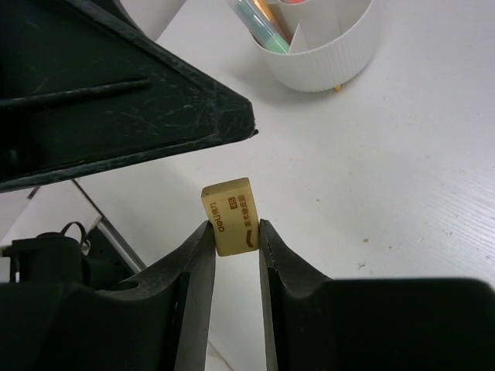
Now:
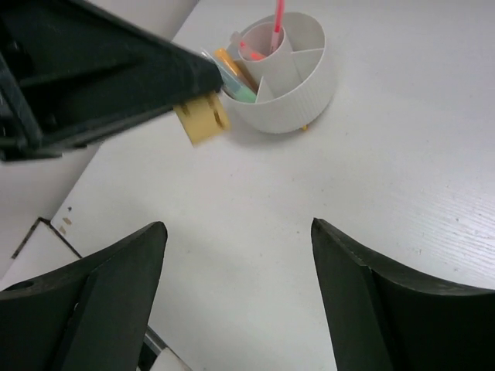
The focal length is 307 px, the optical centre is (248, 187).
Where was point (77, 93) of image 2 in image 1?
moved
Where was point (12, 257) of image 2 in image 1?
[28, 198]
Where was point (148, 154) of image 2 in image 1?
hidden
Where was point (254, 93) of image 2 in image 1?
[287, 42]
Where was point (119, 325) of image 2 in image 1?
on the gripper
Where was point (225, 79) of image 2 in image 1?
[256, 24]
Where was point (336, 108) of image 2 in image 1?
[376, 68]
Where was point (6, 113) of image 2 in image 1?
moved
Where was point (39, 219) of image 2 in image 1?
hidden
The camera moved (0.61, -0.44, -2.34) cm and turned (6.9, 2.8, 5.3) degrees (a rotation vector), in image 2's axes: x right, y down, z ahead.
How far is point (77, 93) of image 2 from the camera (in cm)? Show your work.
Same point in image 1: it moved, so can't triangulate
Estimated depth: about 12.8 cm
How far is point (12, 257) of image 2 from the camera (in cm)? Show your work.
Same point in image 1: (28, 198)
Lens distortion: small
Without the rotation = (28, 198) rotated by (-6.9, -2.8, -5.3) degrees = (4, 259)
Disparity in x = 4 - 12 = -8 px, too small to triangulate
Estimated depth: about 59.5 cm
